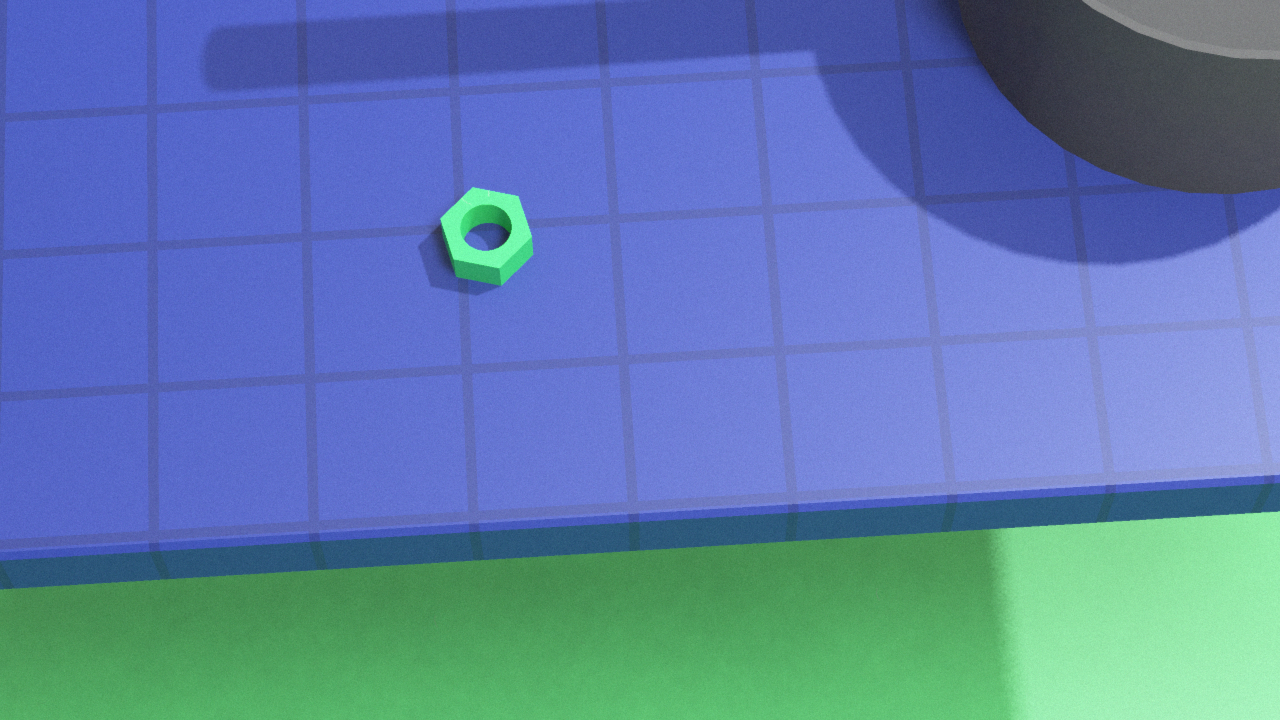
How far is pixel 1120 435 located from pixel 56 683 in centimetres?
85.5

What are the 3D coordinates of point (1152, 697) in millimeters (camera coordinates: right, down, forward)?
(269, 177, 1720)

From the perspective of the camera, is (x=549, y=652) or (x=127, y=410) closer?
(x=127, y=410)

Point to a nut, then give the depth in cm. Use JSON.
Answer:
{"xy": [480, 213], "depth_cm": 104.3}

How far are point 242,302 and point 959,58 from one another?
24.6cm

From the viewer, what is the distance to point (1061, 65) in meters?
1.01

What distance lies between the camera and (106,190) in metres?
1.05

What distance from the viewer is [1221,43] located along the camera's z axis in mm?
1069

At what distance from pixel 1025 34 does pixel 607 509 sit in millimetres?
196

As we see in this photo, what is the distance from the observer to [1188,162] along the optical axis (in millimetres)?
1033

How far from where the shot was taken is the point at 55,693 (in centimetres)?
172.5

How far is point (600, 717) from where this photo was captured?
1.72m

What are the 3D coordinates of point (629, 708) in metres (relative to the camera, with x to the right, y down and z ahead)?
(-0.005, 0.183, 1.720)

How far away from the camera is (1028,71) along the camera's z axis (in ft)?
3.40

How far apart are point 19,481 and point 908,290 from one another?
0.28 meters

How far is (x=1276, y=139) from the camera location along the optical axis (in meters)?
1.02

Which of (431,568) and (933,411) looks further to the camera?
(431,568)

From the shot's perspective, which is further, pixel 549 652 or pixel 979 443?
pixel 549 652
